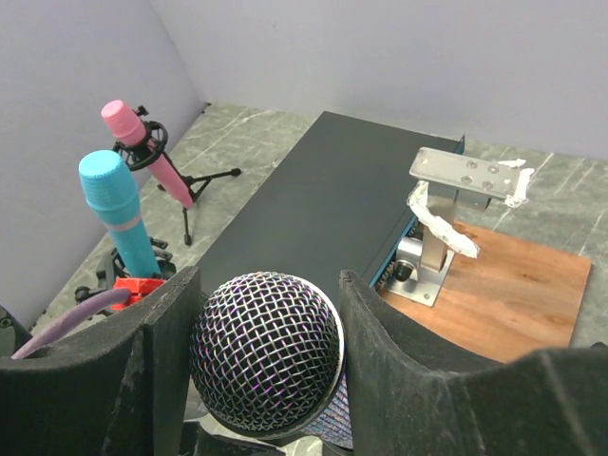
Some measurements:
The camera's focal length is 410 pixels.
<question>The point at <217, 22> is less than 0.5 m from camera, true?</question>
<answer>no</answer>
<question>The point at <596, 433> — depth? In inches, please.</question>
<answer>1.2</answer>
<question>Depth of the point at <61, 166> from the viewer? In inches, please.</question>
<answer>31.8</answer>
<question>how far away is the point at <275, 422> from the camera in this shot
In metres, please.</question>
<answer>0.113</answer>
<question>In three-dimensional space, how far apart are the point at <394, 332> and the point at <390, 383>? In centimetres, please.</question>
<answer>1.4</answer>
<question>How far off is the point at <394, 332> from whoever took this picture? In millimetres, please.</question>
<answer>89</answer>
